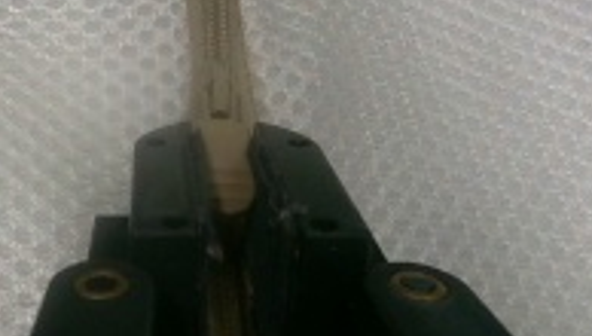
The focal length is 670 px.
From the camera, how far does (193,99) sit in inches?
4.10

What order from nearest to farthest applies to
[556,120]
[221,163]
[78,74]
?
[221,163]
[78,74]
[556,120]

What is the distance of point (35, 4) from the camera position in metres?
0.12

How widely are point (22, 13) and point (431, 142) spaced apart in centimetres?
8.1

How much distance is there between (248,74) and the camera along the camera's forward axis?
0.355 feet

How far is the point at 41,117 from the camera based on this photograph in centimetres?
11.3

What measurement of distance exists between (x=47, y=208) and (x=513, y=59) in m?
0.10

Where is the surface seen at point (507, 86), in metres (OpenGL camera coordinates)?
(0.040, 0.016, -0.140)

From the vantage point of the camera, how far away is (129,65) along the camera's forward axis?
0.11 m

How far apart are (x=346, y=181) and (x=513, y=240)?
32 millimetres

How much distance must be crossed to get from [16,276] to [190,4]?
0.181ft

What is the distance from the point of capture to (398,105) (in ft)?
0.44

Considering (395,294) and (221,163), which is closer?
(395,294)

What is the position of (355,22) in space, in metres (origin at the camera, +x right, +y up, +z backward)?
(0.011, 0.029, -0.136)

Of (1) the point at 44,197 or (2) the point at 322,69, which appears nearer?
(1) the point at 44,197

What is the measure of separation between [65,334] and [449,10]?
10.8cm

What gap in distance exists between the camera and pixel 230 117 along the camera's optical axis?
10.1 cm

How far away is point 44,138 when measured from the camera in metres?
0.11

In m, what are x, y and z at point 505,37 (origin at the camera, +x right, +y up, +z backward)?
(0.040, 0.026, -0.143)

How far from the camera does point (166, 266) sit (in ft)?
0.24

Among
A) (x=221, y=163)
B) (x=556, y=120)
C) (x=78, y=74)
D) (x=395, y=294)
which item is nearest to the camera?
(x=395, y=294)

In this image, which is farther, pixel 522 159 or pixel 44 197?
pixel 522 159

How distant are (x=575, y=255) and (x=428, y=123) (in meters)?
0.04
